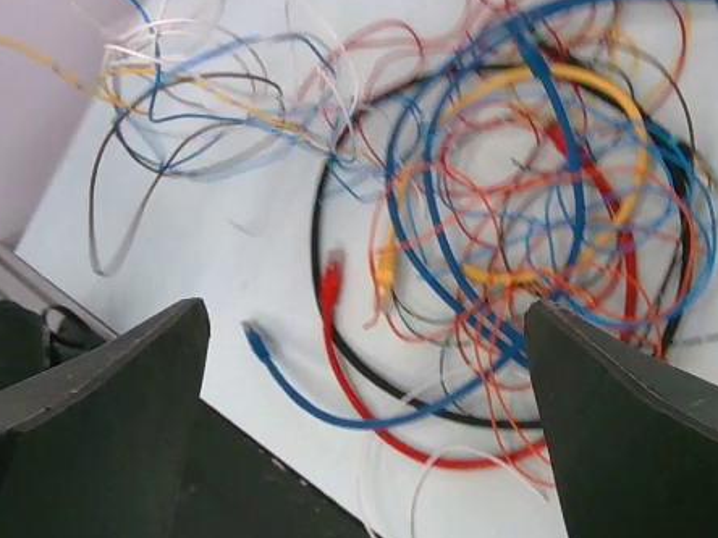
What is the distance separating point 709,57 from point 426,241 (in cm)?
21.3

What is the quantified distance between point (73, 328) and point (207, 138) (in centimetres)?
21.7

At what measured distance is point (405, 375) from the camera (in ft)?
1.40

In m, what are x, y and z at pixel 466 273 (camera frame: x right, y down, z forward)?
(0.070, 0.003, 0.412)

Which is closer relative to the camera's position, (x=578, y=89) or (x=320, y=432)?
(x=578, y=89)

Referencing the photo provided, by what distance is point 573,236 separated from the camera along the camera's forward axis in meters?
0.37

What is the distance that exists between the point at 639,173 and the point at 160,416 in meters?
0.33

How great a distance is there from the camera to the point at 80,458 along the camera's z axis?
8.6 centimetres

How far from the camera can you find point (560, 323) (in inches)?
4.86

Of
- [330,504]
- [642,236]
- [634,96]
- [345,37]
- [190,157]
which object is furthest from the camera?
[190,157]

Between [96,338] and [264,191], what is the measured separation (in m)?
0.21

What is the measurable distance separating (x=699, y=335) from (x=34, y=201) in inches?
29.13

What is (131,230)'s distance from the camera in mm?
631

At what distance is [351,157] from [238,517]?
11.19 inches

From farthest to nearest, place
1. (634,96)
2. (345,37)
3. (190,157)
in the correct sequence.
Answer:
(190,157) > (345,37) > (634,96)

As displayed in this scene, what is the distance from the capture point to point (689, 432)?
0.241ft

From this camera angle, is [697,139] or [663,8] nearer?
[697,139]

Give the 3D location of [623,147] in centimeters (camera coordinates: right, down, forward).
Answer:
(16.5, -7.6, 38.7)

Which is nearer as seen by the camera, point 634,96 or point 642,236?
point 642,236

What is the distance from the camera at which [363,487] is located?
42.3cm

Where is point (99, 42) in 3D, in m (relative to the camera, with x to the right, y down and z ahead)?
(-0.319, -0.278, 0.766)

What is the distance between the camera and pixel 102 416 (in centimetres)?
9.3

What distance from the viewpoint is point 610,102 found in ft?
1.30
